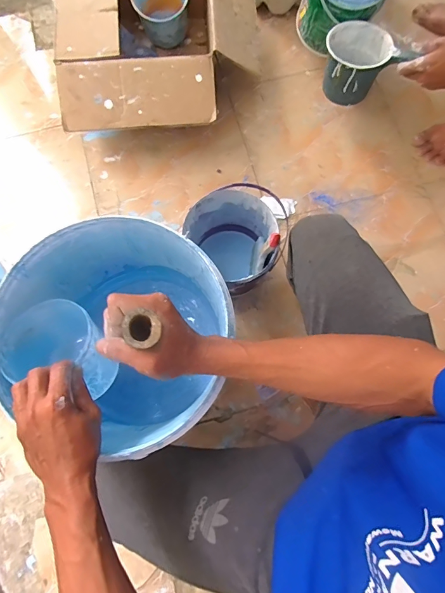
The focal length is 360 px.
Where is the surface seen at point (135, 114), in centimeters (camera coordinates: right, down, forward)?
(-19.8, -41.5, 81.2)

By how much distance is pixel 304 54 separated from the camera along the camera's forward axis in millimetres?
990

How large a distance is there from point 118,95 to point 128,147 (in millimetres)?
159

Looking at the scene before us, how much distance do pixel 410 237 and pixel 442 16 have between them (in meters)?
0.684

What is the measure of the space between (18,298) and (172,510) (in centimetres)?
36.7

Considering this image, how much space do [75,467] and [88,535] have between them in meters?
0.063

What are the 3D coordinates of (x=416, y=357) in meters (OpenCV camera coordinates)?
(0.191, 0.060, 0.352)

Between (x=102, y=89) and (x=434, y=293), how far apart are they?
0.897 meters

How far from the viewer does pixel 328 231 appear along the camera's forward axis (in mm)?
570

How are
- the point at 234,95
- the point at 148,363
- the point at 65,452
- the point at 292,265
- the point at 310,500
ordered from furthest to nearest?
the point at 234,95, the point at 292,265, the point at 310,500, the point at 65,452, the point at 148,363

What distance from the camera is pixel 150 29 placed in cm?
94.3

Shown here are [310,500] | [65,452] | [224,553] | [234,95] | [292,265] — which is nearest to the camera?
[65,452]

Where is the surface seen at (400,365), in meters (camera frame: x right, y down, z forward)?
(0.175, 0.068, 0.353)

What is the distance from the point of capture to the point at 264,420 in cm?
76.8

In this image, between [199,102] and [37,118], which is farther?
[37,118]

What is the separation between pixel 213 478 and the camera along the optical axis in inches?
20.88

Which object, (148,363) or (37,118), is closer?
(148,363)

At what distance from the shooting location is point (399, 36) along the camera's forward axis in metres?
1.025

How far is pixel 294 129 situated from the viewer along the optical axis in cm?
92.9

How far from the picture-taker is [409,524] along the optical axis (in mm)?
286

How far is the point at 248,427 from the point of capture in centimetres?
76.6

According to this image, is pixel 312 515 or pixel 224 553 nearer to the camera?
pixel 312 515

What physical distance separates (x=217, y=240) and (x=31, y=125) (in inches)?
22.57
